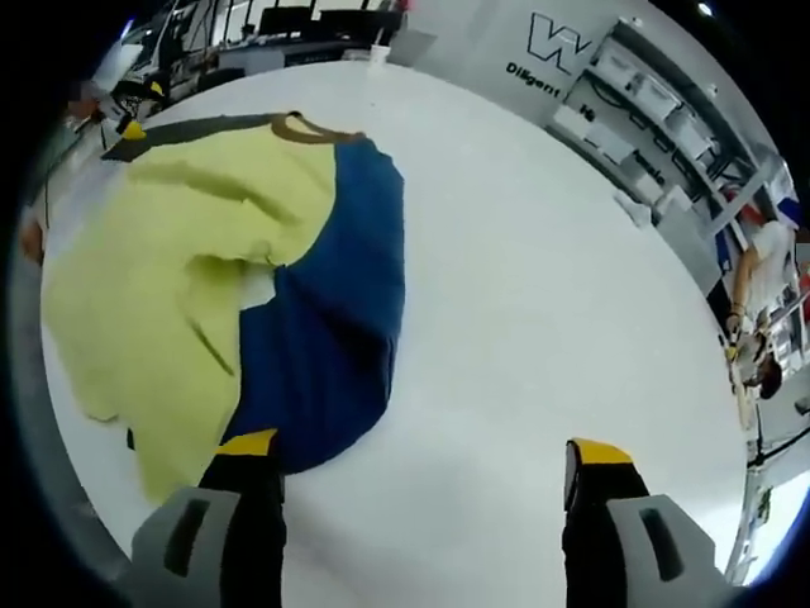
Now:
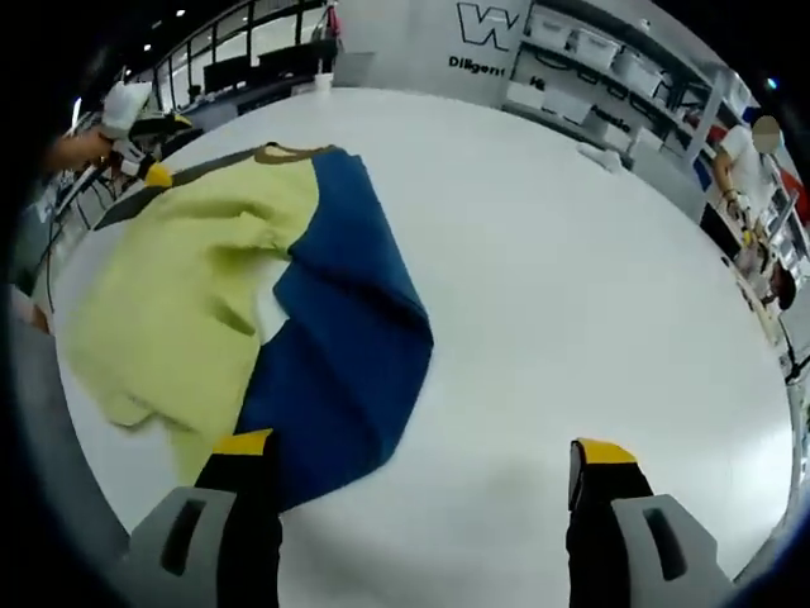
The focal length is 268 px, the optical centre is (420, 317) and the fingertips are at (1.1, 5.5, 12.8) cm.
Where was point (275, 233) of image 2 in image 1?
[271, 247]
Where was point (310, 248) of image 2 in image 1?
[312, 274]
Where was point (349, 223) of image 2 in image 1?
[362, 249]
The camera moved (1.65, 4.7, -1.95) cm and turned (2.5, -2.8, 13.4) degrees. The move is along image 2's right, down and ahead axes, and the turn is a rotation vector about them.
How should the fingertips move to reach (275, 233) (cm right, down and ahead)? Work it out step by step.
Same point in image 1: (271, 247)
Lens distortion: too large to triangulate
Estimated depth ~ 18.9 cm
Right of the camera ~ -11.9 cm
Down from the camera ~ -6.8 cm
From the fingertips = (right, down, depth) - fingertips = (-11.9, -6.8, 18.9) - (1.1, 5.5, 12.8) = (-13.0, -12.3, 6.1) cm
Between the fingers? no
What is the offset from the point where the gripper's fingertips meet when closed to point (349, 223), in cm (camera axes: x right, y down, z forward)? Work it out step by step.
Same point in image 1: (362, 249)
Lens distortion: too large to triangulate
Estimated depth ~ 19.8 cm
Right of the camera ~ -5.6 cm
Down from the camera ~ -7.4 cm
From the fingertips = (right, down, depth) - fingertips = (-5.6, -7.4, 19.8) - (1.1, 5.5, 12.8) = (-6.7, -12.9, 7.0) cm
Between the fingers? no
